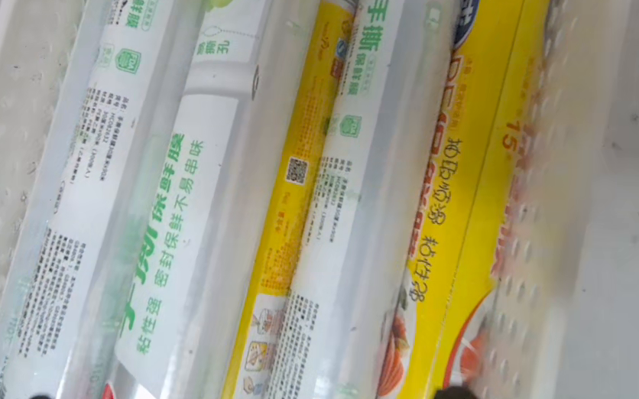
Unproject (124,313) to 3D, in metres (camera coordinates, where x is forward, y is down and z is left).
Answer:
(0.215, 0.045, 0.084)

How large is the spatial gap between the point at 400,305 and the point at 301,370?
5.3cm

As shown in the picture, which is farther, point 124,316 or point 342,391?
point 342,391

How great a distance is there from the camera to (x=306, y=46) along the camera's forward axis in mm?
230

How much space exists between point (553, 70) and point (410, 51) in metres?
0.062

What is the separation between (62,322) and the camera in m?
0.211

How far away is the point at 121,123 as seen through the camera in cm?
21.4

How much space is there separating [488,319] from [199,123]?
14.6cm

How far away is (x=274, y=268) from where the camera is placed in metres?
0.253

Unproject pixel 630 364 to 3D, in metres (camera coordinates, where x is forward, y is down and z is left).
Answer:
(0.274, 0.068, -0.138)

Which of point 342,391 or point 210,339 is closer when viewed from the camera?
point 210,339

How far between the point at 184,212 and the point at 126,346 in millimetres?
57

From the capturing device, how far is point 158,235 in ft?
0.686

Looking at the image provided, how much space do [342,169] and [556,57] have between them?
0.104 metres

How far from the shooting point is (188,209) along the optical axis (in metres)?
0.206

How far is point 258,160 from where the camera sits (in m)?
0.218

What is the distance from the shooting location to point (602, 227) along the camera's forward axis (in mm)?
276

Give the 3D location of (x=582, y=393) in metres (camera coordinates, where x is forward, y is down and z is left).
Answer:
(0.275, 0.081, -0.117)

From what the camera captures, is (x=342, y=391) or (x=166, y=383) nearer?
(x=166, y=383)

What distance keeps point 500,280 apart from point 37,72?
0.796 ft

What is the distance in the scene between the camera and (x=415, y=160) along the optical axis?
0.247 m
